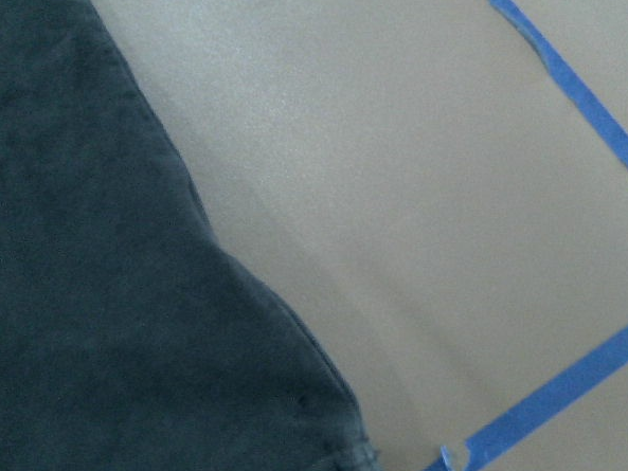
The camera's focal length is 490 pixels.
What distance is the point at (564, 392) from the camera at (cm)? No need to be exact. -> The depth is 17 cm.
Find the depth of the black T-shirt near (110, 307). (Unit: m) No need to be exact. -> I'd say 0.17 m.
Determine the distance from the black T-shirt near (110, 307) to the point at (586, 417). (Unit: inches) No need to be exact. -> About 7 in apart.
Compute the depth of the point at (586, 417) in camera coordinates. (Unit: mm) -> It's roughly 164 mm from the lens.
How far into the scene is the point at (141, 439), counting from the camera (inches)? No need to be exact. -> Looks like 6 in.
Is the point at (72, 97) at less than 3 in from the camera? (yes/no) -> No.
